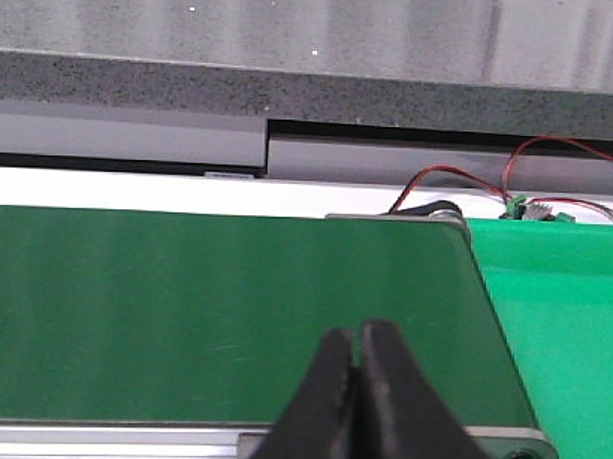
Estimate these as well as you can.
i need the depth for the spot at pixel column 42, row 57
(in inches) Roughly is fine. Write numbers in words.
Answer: twenty-one inches
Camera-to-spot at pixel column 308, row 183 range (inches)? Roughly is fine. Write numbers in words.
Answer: twenty-three inches
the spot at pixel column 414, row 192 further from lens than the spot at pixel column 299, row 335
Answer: yes
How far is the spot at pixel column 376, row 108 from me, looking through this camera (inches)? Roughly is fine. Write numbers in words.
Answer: twenty-two inches
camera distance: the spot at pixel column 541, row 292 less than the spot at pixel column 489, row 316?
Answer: no
